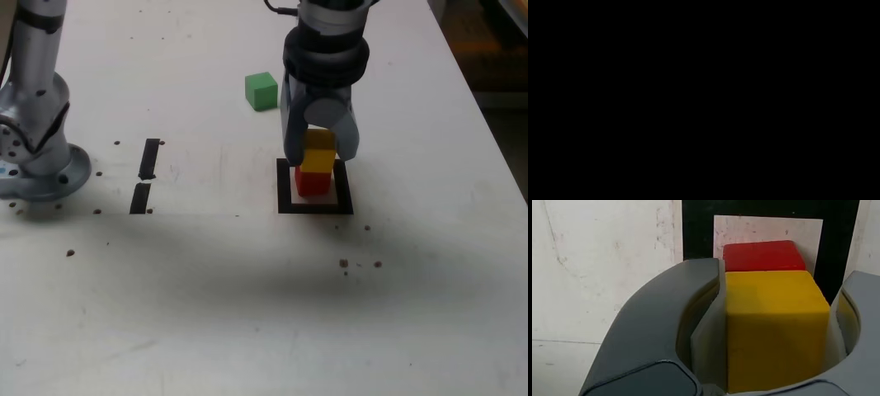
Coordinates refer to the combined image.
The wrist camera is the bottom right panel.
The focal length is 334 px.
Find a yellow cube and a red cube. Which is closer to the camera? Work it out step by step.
Yellow cube: at (773, 329), depth ~ 11.4 cm
Red cube: at (764, 255), depth ~ 16.7 cm
Compare the depths: 11.4 < 16.7
Closer: yellow cube
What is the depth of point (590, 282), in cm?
20.8
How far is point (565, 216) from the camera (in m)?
0.189
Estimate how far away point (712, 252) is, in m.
0.193
